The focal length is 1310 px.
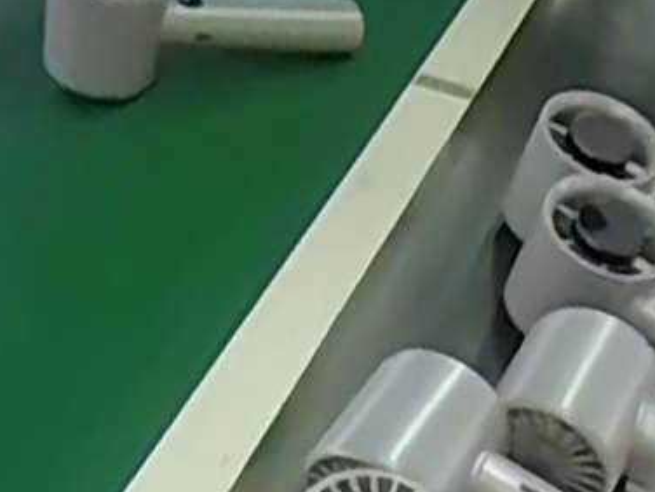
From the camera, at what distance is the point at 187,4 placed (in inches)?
25.89

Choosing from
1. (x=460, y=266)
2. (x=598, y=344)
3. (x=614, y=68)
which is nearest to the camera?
(x=598, y=344)

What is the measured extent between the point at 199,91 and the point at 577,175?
0.789ft

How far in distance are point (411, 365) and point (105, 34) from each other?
26.3 centimetres

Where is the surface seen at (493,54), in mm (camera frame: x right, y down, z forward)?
(83, -95, 660)

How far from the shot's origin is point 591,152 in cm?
55.9

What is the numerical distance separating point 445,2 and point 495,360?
59.5 cm

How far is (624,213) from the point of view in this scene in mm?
531

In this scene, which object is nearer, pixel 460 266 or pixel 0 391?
pixel 460 266

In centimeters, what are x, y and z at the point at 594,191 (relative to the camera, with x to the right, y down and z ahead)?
(10.9, -2.3, 53.3)

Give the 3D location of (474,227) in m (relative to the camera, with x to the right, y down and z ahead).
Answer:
(0.070, -0.009, 0.625)

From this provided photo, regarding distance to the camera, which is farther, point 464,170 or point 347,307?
point 464,170

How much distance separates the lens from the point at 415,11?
3.670ft

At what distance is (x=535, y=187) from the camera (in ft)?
1.864

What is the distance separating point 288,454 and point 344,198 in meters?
0.130

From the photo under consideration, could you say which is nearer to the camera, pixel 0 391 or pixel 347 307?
pixel 347 307

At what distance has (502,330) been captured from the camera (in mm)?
540

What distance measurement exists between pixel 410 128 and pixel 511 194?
74 mm

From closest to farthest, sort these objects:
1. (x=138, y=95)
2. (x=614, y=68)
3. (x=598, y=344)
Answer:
1. (x=598, y=344)
2. (x=138, y=95)
3. (x=614, y=68)

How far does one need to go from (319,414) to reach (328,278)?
62 mm

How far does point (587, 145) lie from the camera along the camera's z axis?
1.837 feet

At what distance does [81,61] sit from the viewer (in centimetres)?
64.3

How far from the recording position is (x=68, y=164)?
685 millimetres
